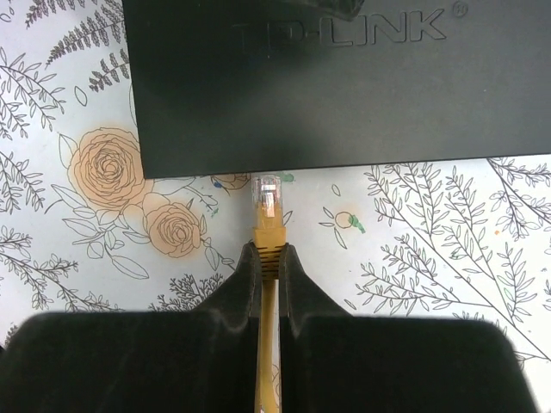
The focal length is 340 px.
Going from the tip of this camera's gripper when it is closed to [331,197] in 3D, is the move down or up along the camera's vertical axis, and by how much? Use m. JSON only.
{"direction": "up", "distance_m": 0.025}

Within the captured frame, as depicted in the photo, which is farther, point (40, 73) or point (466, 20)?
point (40, 73)

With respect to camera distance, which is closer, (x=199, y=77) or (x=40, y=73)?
(x=199, y=77)

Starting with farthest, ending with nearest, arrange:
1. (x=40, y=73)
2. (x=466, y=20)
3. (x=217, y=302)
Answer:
(x=40, y=73), (x=466, y=20), (x=217, y=302)

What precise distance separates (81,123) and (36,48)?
0.038m

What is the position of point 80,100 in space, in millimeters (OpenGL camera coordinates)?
(-90, 51, -155)

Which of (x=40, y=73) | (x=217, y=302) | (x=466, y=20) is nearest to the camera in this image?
(x=217, y=302)

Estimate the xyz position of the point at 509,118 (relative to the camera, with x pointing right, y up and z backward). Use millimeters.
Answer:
(87, 34, -124)

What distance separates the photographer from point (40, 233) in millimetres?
166

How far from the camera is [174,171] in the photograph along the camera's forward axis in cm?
13.4

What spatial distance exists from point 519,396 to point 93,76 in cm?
17.9

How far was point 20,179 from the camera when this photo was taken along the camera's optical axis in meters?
0.162

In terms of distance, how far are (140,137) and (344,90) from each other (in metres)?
0.081

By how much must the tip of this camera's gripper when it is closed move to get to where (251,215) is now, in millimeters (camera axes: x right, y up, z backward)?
(-10, 17, -11)

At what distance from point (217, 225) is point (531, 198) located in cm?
14.6

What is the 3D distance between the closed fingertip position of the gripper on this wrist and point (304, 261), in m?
0.021

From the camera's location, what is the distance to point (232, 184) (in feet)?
0.520

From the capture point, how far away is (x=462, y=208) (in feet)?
0.511

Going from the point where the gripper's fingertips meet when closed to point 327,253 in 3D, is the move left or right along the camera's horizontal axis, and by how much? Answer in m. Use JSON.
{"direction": "right", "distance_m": 0.026}

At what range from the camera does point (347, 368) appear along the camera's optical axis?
0.101ft

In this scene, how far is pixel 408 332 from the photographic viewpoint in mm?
33

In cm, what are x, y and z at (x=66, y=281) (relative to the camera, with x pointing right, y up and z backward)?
(-10.6, -3.6, -17.0)

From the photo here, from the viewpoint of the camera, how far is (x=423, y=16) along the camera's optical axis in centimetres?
12.0

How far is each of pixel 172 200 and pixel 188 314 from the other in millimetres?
134

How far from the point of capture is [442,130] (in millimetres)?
126

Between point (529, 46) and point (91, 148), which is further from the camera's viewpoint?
point (91, 148)

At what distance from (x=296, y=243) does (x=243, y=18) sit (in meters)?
0.097
